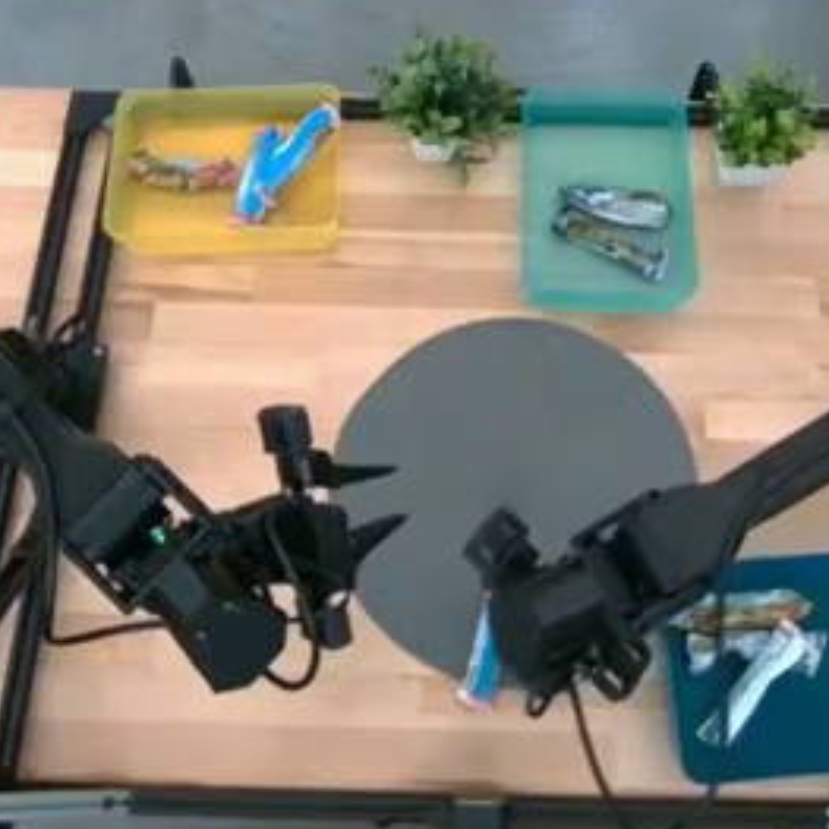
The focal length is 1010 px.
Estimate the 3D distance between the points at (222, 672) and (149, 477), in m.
0.13
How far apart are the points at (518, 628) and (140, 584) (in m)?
0.26
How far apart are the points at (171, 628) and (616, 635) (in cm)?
38.8
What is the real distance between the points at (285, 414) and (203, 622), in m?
0.16
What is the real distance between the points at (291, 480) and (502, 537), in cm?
19.6
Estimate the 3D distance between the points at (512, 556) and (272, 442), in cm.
23.2
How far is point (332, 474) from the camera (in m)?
0.74
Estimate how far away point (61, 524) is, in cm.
63.5
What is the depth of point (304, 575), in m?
0.69
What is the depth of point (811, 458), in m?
0.67
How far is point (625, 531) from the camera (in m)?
0.71
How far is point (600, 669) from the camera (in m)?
0.82
